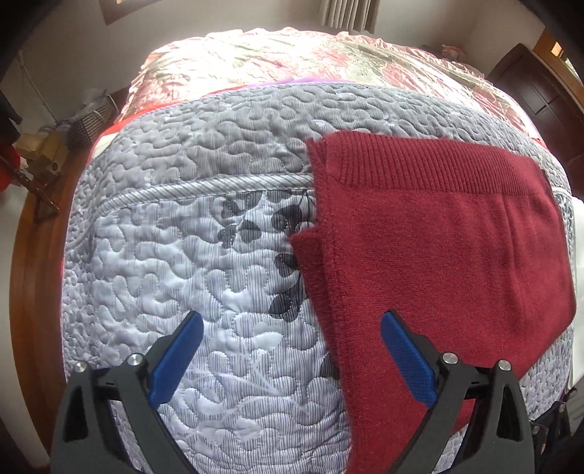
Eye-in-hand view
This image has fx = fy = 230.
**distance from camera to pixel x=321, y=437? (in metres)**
Roughly 0.130 m.

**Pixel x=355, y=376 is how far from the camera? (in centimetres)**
It's roughly 14.2 cm from the lens.

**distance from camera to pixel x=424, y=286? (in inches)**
Estimated at 6.6 in.

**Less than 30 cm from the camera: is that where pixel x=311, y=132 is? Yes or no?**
yes

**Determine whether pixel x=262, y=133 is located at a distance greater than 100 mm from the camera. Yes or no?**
yes

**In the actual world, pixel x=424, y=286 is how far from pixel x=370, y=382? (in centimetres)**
roughly 9.2 cm

